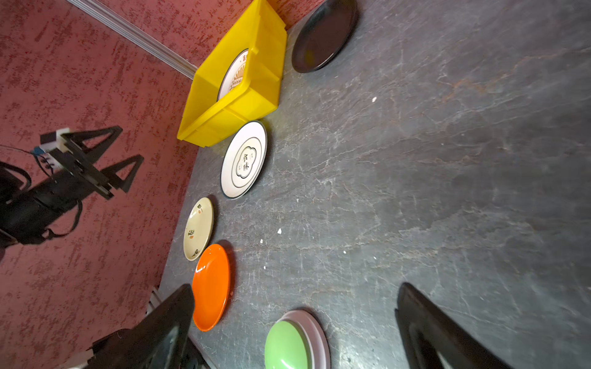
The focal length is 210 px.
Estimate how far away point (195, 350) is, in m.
0.419
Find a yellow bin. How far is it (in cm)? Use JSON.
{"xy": [212, 119], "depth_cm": 51.7}
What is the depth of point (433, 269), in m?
0.197
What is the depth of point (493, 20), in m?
0.219
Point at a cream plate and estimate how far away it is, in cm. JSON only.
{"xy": [200, 222], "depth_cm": 56.8}
